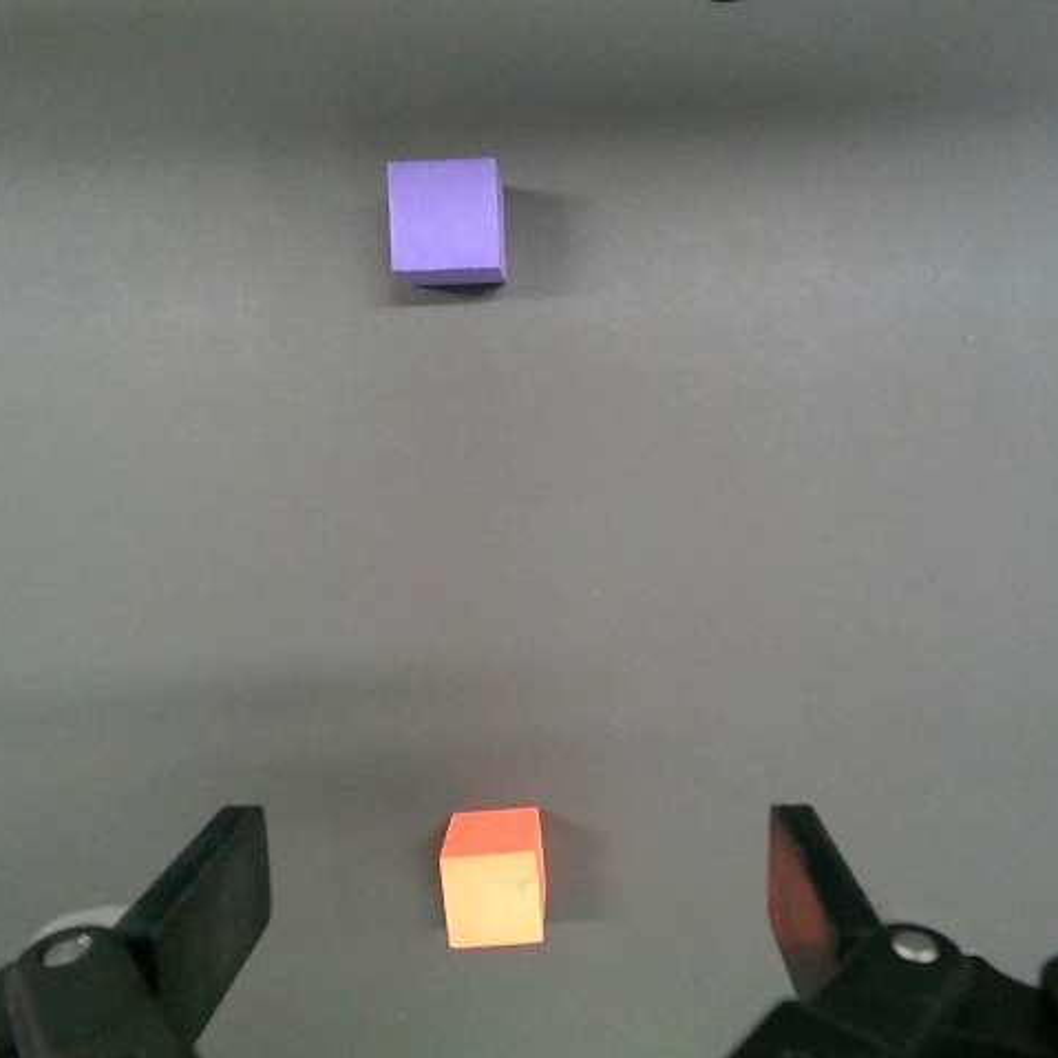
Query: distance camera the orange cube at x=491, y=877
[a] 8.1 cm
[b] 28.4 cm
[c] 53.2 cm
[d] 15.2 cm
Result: c
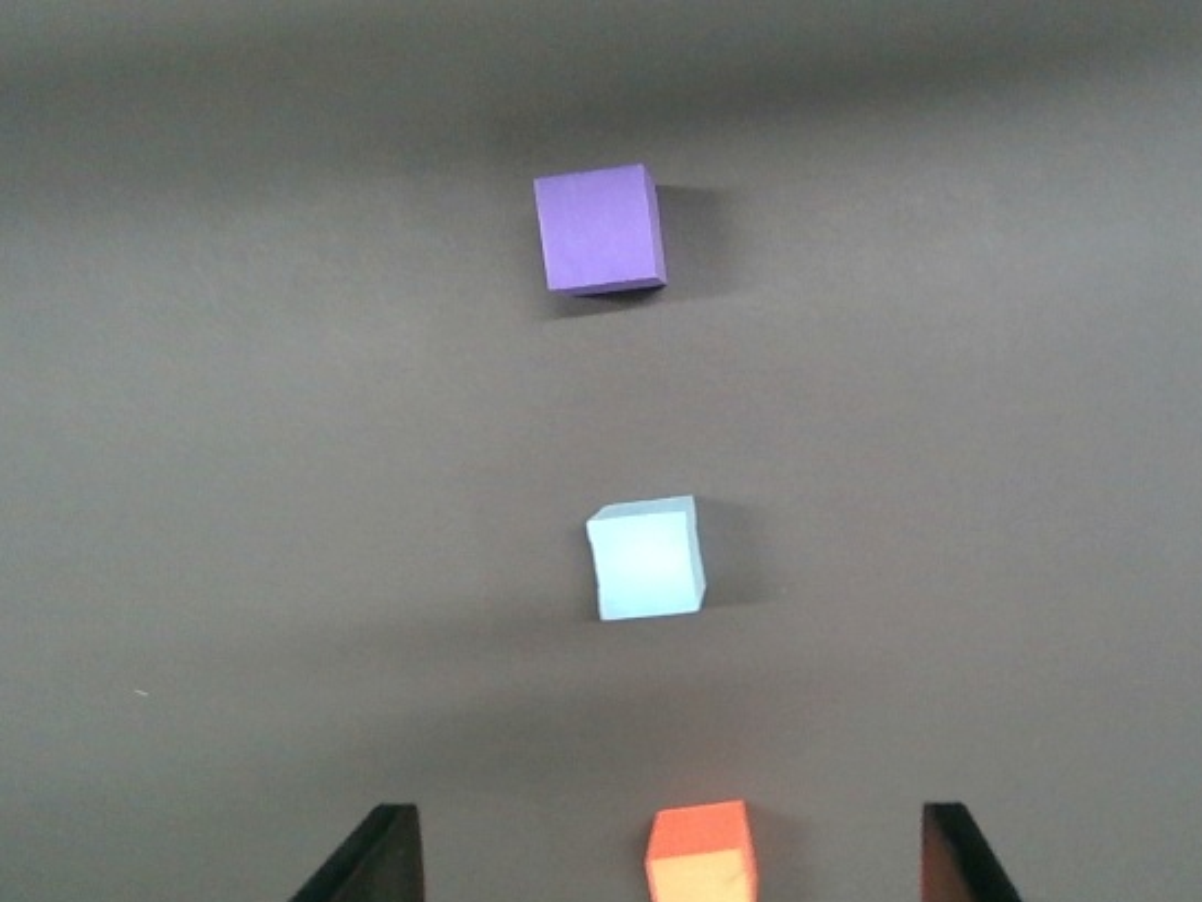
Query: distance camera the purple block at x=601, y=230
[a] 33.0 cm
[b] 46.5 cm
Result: b
